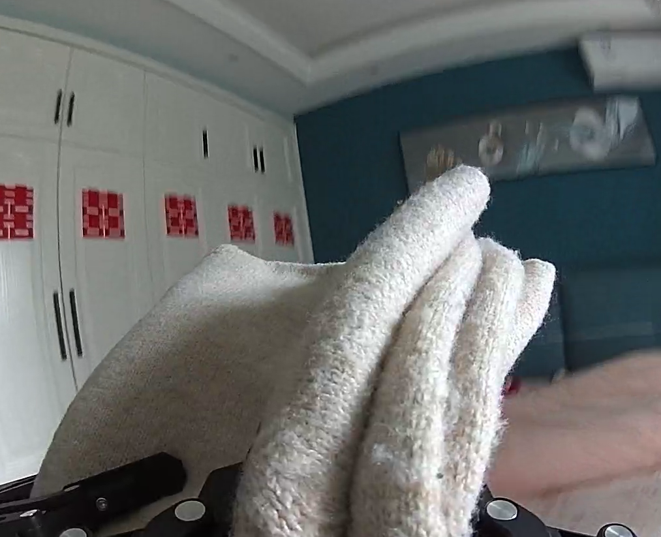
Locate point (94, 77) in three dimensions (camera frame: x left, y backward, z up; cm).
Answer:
(87.9, -120.1, 75.7)

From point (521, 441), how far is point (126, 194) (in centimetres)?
151.6

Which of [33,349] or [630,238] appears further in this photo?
[630,238]

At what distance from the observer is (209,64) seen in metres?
1.679

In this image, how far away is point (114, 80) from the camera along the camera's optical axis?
1.283 metres

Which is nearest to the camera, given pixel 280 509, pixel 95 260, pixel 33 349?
pixel 280 509

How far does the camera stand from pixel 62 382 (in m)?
0.966

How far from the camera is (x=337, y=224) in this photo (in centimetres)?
221.0

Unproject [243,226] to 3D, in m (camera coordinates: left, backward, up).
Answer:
(0.406, -1.846, 0.204)

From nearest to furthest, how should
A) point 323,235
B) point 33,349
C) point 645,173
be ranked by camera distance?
1. point 33,349
2. point 645,173
3. point 323,235

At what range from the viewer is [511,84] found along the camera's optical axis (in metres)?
1.836

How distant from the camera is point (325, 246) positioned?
2230mm

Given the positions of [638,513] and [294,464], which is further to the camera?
[638,513]

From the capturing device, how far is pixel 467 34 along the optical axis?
166.1 cm

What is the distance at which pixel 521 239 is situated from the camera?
176.9 centimetres

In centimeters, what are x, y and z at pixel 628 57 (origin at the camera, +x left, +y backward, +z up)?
(-146.2, -139.5, 115.0)

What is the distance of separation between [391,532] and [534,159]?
2074 mm

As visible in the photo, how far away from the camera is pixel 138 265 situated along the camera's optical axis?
51.51 inches

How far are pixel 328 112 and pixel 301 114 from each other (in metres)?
0.185

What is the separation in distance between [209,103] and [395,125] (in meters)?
0.989

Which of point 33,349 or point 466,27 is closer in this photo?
point 33,349

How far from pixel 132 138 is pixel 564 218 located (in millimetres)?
1906

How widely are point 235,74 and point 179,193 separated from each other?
74.3 centimetres
